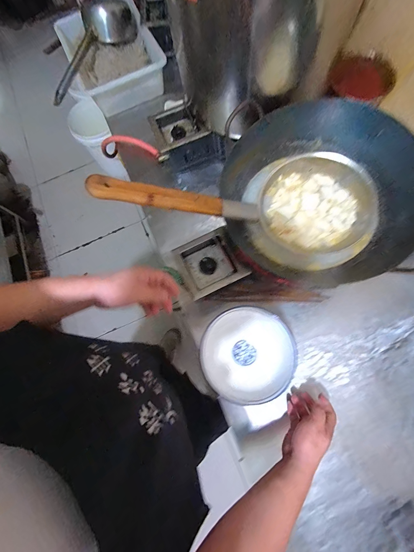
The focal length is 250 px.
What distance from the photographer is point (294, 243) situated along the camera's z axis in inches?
20.81

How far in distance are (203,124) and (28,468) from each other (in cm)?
75.5

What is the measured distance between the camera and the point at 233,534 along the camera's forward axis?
0.351 m

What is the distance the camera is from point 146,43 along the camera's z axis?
790 millimetres

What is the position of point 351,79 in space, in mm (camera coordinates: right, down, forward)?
(446, -608, 762)

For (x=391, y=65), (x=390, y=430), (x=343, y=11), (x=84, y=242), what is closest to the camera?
(x=343, y=11)

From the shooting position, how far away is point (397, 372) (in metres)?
0.578

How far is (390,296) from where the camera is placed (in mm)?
619

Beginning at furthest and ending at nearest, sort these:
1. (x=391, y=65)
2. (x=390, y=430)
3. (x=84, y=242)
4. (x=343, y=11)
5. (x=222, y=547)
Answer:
(x=84, y=242)
(x=391, y=65)
(x=390, y=430)
(x=343, y=11)
(x=222, y=547)

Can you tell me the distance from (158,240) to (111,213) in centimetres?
104.5

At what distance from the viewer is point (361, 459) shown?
53.9 cm

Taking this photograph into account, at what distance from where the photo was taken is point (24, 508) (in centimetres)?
16.8

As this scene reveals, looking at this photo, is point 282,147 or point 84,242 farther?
point 84,242

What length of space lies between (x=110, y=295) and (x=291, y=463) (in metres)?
0.406

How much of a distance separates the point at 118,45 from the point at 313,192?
794 mm

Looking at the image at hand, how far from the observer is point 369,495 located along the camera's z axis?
20.58 inches

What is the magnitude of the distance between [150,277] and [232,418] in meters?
0.435

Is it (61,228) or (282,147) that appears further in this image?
(61,228)

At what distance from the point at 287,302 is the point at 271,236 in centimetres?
20.0

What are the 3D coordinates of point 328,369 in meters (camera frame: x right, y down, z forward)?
(0.289, 0.222, 0.586)

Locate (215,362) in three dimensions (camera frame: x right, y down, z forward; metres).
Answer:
(0.021, 0.202, 0.579)

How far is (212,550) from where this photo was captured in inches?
13.44
